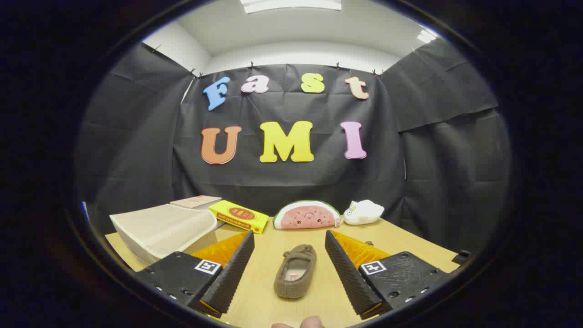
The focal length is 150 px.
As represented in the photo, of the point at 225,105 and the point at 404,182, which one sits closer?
the point at 404,182

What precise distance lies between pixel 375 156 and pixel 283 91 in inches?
35.14

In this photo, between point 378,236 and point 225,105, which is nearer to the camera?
point 378,236

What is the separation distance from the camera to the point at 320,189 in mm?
946

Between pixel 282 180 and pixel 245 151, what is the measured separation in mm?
339

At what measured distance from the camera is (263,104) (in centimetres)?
99.4

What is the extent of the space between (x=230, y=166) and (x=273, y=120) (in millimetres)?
472

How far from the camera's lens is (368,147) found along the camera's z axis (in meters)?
0.967

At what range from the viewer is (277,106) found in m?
0.993

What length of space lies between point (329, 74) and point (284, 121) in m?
0.698

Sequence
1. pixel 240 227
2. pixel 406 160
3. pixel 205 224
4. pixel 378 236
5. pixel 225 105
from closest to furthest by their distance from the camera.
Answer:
pixel 205 224 < pixel 378 236 < pixel 240 227 < pixel 406 160 < pixel 225 105

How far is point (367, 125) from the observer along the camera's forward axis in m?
0.965

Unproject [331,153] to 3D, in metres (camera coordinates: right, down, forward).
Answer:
(0.239, -0.096, 0.967)

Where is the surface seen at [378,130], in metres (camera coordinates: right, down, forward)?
(0.632, -0.309, 0.962)

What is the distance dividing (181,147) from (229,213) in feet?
2.716

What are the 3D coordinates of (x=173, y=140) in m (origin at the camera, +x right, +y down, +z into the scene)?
(-1.033, -0.249, 0.894)

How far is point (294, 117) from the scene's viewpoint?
0.988 metres

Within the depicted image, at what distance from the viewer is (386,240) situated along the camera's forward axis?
39.7 centimetres

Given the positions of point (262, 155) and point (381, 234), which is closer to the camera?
point (381, 234)

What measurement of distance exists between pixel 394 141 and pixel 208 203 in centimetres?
132.2

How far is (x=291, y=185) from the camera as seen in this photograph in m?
0.941

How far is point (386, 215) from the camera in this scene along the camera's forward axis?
0.870 metres

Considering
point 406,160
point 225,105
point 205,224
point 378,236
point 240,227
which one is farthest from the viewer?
point 225,105
